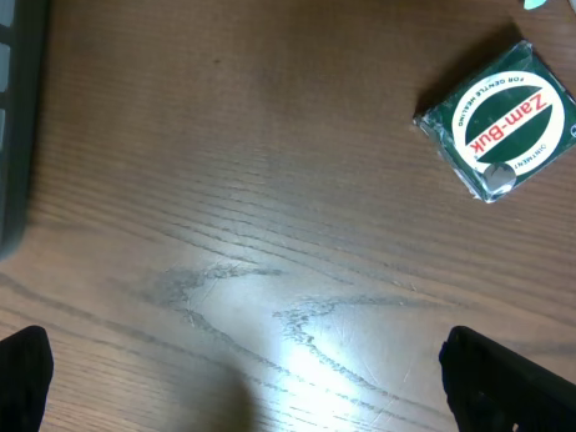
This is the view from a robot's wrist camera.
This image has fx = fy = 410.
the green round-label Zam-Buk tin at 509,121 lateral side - right
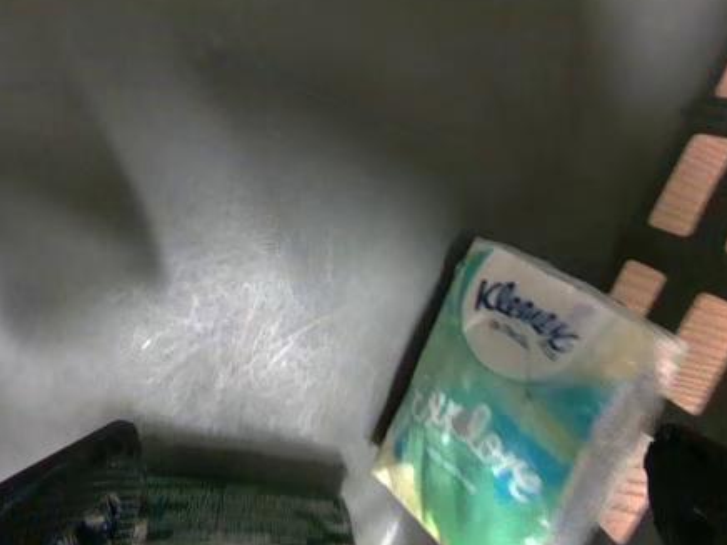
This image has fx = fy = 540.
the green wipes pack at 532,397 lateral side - right
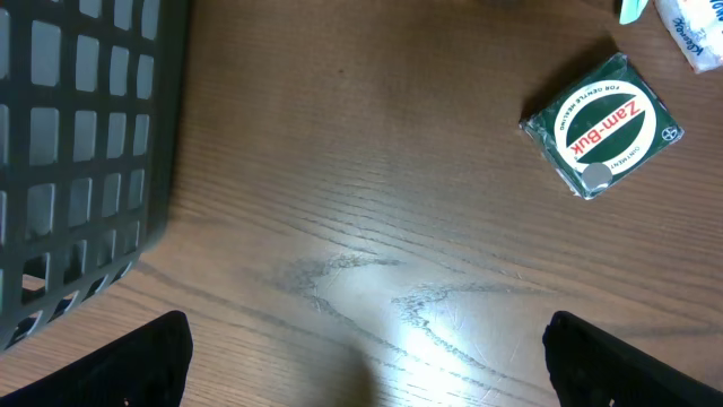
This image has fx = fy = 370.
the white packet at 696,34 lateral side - right
